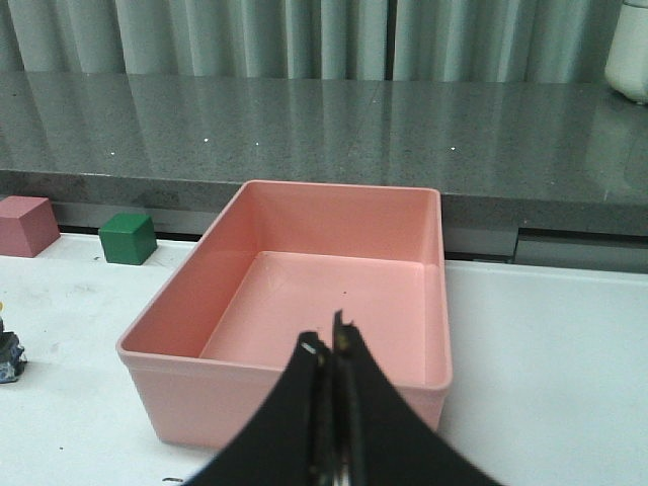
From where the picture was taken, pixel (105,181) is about 0.672 meters away.
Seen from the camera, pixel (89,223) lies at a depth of 0.717 meters.
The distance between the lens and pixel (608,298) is 0.566 meters.
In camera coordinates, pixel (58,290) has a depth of 0.603 meters.
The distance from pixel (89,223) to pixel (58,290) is 0.142 meters.
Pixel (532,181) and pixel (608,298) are 0.161 meters apart.
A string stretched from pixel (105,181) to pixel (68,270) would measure 0.126 meters.
